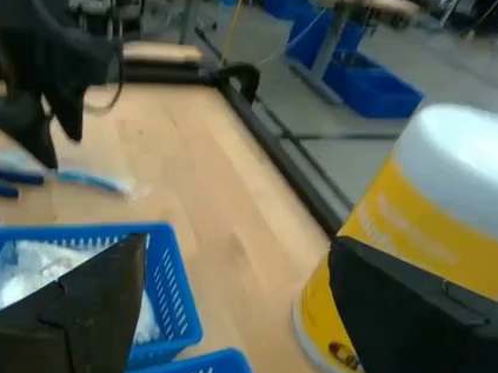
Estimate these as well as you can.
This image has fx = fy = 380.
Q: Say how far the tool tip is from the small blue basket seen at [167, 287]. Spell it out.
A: twenty-one centimetres
